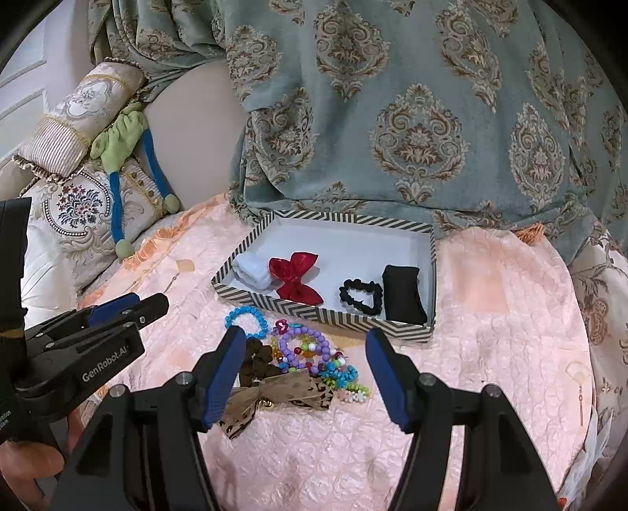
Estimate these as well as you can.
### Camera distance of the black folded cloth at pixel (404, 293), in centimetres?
29 cm from the camera.

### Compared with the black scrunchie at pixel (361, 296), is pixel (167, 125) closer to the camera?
No

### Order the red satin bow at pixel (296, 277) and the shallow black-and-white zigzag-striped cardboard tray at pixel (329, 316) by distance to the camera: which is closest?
The shallow black-and-white zigzag-striped cardboard tray is closer.

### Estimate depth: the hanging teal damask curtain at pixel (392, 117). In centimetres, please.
Depth: 40 cm.

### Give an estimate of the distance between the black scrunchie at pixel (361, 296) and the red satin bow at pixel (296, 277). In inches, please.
Just about 4 in.

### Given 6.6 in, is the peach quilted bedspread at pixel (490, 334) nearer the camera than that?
No

